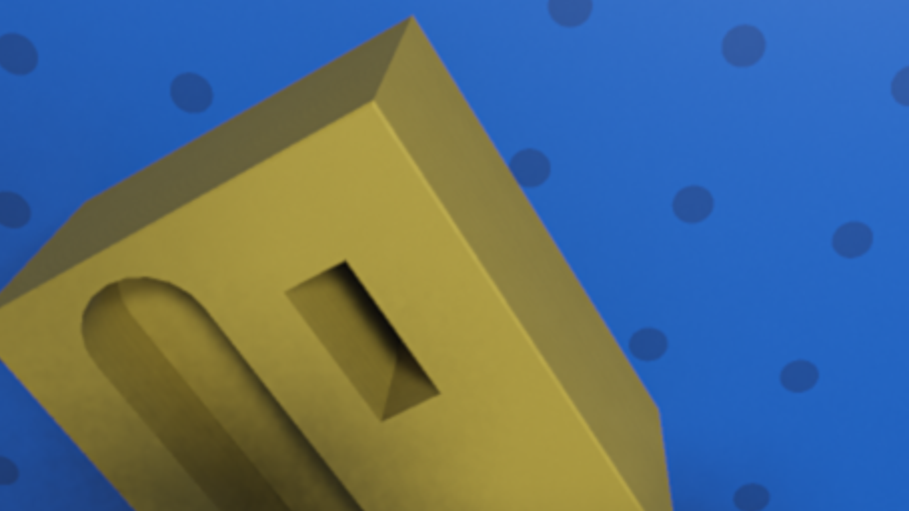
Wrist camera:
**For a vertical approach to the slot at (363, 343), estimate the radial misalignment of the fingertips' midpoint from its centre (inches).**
1.6

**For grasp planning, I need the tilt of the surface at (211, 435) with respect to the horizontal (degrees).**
90

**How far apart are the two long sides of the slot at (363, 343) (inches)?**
0.5

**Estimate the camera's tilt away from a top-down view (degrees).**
27

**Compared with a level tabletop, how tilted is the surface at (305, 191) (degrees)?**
0

